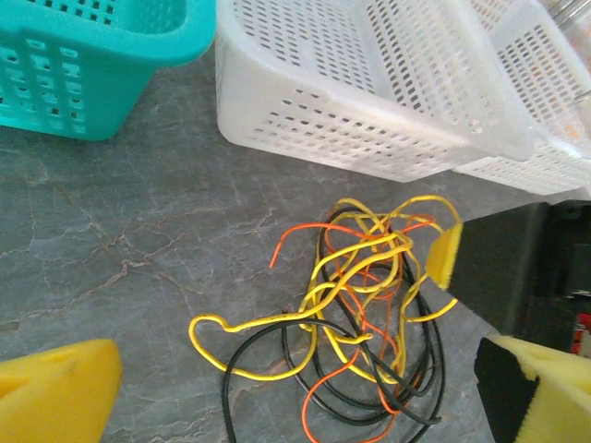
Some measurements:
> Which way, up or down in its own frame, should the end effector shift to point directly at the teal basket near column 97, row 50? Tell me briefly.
Shift up.
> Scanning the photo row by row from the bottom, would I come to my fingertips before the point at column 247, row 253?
Yes.
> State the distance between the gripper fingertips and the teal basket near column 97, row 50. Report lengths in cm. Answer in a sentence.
The separation between the fingertips and the teal basket near column 97, row 50 measures 12.0 cm.
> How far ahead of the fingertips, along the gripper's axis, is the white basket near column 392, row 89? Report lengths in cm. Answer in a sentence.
The gripper's remaining advance to be level with the white basket near column 392, row 89 is 35.4 cm.
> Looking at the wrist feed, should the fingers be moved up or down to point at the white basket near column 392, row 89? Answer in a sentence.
In the gripper's camera frame, the direction toward the white basket near column 392, row 89 is up.
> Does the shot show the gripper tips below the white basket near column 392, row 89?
Yes.
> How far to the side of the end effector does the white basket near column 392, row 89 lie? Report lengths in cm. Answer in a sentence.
In the left-right direction, the white basket near column 392, row 89 is displaced from the claw by 10.5 cm to the right.
